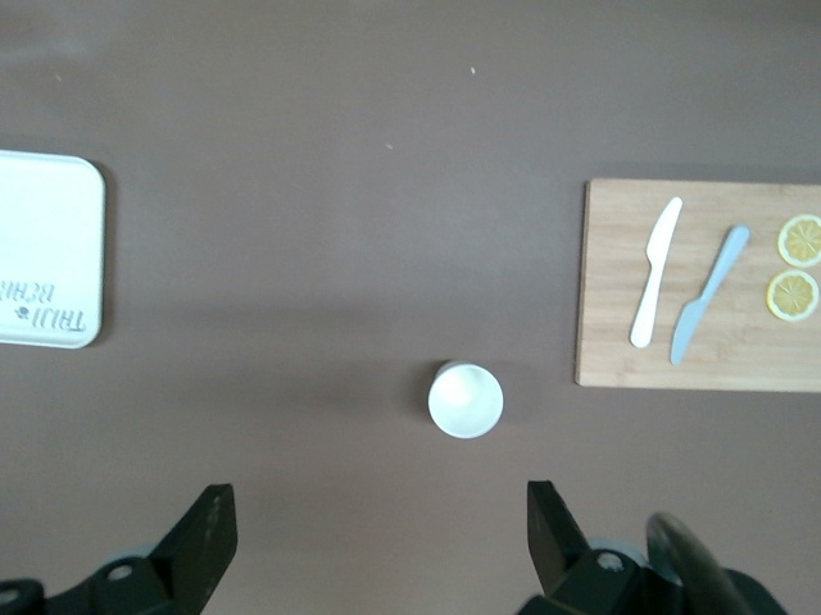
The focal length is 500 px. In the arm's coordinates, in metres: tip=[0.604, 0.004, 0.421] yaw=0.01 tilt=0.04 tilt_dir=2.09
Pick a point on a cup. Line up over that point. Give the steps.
Cup: at (466, 400)
Spot straight below the gripper: (408, 331)
Gap right in the picture ≈ 0.066 m
Gap up in the picture ≈ -0.079 m
Picture right, in the arm's axes = (cos(yaw), sin(yaw)) = (cos(0.01), sin(0.01)) = (1.000, 0.010)
Picture up, in the arm's axes = (-sin(yaw), cos(yaw)) = (-0.010, 1.000)
Move = gap right × picture right + gap up × picture up = 0.066 × (1.000, 0.010) + (-0.079) × (-0.010, 1.000) = (0.067, -0.078) m
New position = tip + move = (0.604, 0.004) + (0.067, -0.078) = (0.671, -0.074) m
Length of the move = √(0.067² + (-0.078)²) = 0.103 m
Lined up already (within 0.02 m)? 0.103 ≥ 0.02, so no
